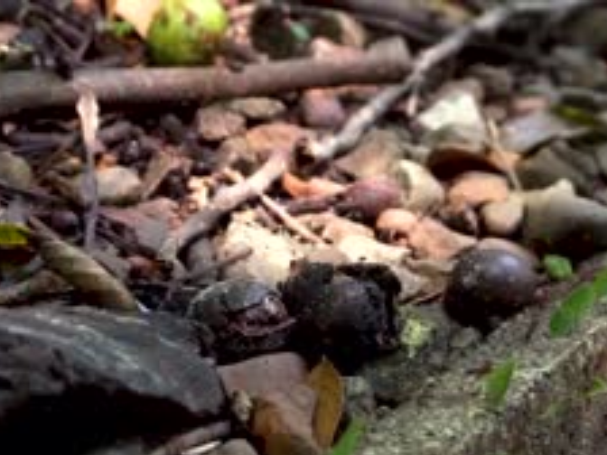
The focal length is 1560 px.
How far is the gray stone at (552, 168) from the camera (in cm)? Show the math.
Edges: (516, 168), (597, 174)
True span ≈ 2.8 cm
Span in pixels = √((597 - 516)² + (174 - 168)²) = 81 px
Distance from the camera = focal length × true span / span in pixels = 1560 × 2.8 / 81 = 53.9 cm
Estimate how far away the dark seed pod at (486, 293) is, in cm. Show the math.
Edges: (444, 288), (540, 288)
True span ≈ 2.8 cm
Span in pixels = 540 - 444 = 96 px
Distance from the camera = focal length × true span / span in pixels = 1560 × 2.8 / 96 = 45.5 cm
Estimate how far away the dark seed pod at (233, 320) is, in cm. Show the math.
Edges: (186, 317), (291, 318)
True span ≈ 2.8 cm
Span in pixels = √((291 - 186)² + (318 - 317)²) = 105 px
Distance from the camera = focal length × true span / span in pixels = 1560 × 2.8 / 105 = 41.6 cm
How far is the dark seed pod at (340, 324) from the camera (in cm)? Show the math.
Edges: (279, 291), (400, 291)
True span ≈ 3.3 cm
Span in pixels = 400 - 279 = 121 px
Distance from the camera = focal length × true span / span in pixels = 1560 × 3.3 / 121 = 42.5 cm
